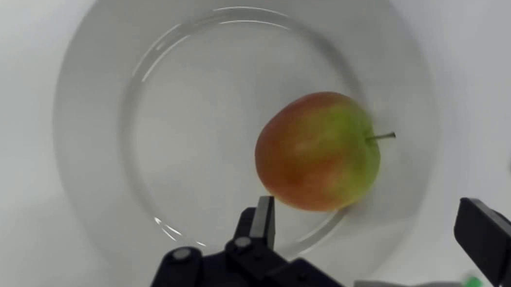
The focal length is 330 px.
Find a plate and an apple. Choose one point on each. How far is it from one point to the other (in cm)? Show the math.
Plate: pixel (187, 63), depth ≈ 23.2 cm
Apple: pixel (317, 149), depth ≈ 18.0 cm
Gap across the image ≈ 10.7 cm
Depth gap = 23.2 − 18.0 = 5.2 cm
Distance = √(gap across the image² + depth gap²) = √(10.7² + 5.2²) = 11.9 cm
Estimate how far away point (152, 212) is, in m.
0.25
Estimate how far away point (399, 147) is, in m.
0.21
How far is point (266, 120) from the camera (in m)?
0.23
